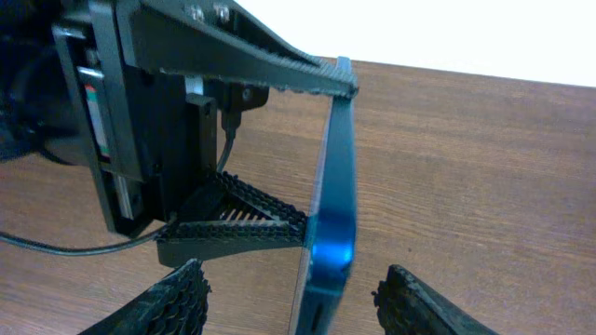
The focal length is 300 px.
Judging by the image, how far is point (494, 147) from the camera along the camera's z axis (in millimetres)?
378

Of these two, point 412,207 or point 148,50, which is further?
point 412,207

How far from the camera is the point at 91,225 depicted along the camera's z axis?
36.9 cm

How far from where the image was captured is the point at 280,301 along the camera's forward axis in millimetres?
316

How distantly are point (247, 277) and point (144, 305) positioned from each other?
11.10 inches

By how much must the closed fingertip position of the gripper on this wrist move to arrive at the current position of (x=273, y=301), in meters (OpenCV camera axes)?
(-0.023, 0.107, 0.223)

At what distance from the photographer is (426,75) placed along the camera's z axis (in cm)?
43.7

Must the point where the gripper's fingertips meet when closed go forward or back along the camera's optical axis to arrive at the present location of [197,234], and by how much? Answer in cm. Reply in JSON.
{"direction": "forward", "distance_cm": 5.4}

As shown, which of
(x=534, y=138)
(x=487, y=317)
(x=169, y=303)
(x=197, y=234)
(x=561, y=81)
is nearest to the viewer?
(x=169, y=303)

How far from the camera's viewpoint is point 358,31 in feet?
1.361

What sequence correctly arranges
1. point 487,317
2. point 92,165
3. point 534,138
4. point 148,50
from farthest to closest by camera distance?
point 534,138 → point 487,317 → point 92,165 → point 148,50

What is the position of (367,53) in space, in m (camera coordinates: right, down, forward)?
(0.107, -0.167, 0.446)

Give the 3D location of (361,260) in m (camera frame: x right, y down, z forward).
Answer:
(0.073, 0.102, 0.329)

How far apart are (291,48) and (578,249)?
0.384 metres

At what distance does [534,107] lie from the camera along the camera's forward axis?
40.1cm

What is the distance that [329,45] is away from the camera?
447 mm

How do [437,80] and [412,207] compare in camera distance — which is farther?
[437,80]

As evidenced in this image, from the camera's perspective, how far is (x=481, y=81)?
42.6 centimetres

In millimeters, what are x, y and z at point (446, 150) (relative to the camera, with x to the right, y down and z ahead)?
(192, -20, 382)

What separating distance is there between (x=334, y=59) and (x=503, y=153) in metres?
0.264

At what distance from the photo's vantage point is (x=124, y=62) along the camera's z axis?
10.2 centimetres

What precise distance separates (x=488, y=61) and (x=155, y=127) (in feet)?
1.471

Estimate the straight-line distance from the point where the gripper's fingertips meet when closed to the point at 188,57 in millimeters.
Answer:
80

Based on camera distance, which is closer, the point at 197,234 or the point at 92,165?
the point at 92,165

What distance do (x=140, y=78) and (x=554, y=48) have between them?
47.6cm

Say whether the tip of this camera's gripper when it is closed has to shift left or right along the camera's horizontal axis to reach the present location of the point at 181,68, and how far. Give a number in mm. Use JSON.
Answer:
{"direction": "left", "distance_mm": 38}

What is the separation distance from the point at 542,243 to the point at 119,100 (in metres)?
0.409
